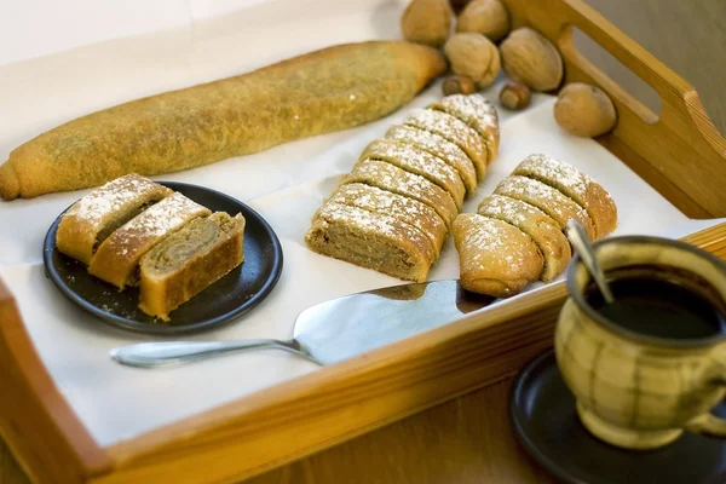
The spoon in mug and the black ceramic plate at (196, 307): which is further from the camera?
The black ceramic plate

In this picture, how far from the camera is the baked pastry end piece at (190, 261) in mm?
871 millimeters

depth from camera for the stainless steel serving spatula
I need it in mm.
859 millimeters

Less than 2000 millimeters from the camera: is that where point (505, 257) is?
Yes

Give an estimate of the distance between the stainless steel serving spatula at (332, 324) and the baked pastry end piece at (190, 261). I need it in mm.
97 millimeters

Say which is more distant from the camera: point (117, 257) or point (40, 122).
Point (40, 122)

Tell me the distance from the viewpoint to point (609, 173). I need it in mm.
1058 millimeters

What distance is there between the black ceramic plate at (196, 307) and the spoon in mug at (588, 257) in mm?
262 millimeters

